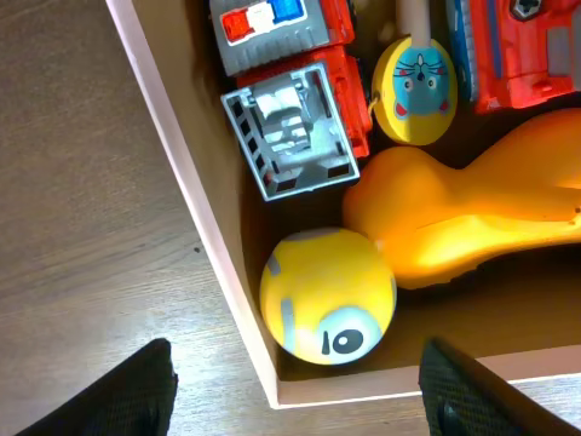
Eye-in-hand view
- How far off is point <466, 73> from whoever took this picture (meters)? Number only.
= 0.178
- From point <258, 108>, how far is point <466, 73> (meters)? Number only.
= 0.103
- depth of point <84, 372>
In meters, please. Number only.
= 0.329
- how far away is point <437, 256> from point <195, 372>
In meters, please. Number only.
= 0.221
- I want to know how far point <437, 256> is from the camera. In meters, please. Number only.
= 0.170
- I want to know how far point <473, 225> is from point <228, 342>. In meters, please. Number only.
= 0.199
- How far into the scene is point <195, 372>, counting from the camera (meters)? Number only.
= 0.308
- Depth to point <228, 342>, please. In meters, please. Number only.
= 0.291
